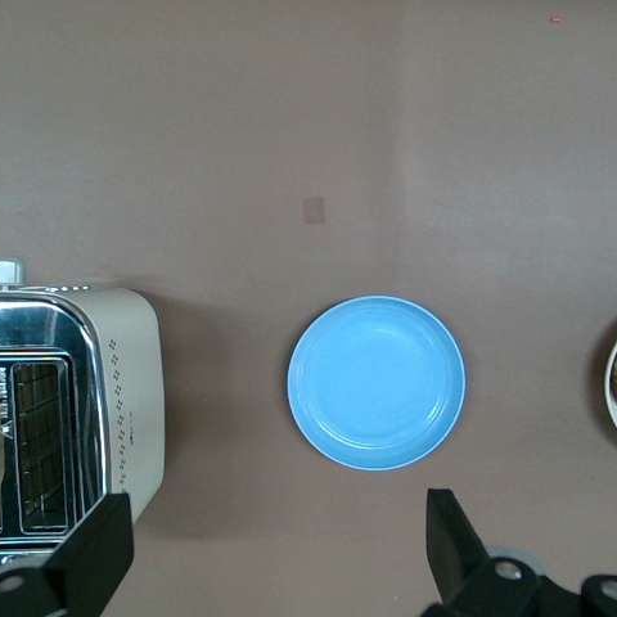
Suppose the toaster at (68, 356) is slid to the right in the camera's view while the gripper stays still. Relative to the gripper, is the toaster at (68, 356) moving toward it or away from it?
toward it
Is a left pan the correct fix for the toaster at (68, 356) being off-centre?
yes
